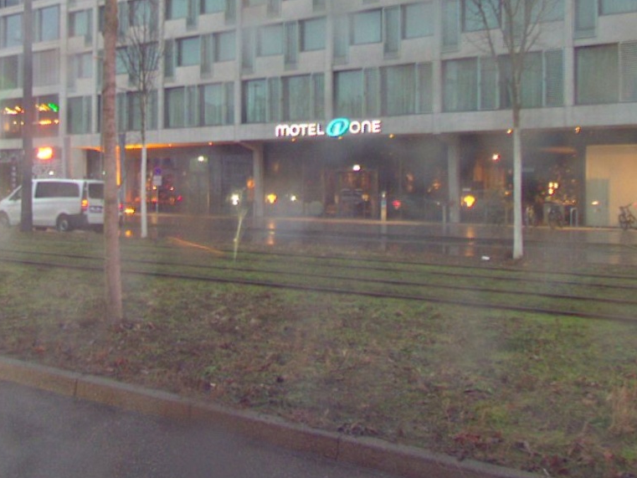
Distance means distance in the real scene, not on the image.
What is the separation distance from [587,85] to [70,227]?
17882mm

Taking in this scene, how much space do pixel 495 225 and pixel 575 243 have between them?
27.3 ft

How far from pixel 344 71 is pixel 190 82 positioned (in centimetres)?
1011

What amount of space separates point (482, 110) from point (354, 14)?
26.6 ft

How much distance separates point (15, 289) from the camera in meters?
10.4

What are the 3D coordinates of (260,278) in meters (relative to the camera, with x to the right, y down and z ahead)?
(-0.82, 0.53, 11.71)

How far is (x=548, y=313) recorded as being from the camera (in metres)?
9.06

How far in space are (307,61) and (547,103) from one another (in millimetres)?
12072

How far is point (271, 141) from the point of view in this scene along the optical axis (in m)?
44.6

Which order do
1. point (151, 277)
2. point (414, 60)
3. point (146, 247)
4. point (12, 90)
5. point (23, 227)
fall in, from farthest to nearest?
point (12, 90)
point (414, 60)
point (23, 227)
point (146, 247)
point (151, 277)

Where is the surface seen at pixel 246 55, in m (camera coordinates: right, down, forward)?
(-3.92, -9.79, 45.41)

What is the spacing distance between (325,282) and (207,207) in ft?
128

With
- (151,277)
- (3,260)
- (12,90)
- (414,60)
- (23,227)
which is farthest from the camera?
(12,90)

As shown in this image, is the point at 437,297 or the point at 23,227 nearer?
the point at 437,297

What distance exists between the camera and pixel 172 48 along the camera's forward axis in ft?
72.6

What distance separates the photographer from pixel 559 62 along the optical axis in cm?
3702

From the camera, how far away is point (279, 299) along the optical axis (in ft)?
31.9

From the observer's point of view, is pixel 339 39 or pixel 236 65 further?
pixel 236 65

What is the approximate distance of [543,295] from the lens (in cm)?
1081

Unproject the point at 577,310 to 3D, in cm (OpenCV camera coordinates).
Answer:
(260, 69, 930)

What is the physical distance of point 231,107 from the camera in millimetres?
45779

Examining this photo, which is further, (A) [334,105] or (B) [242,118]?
(B) [242,118]

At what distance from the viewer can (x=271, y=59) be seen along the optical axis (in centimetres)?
4453
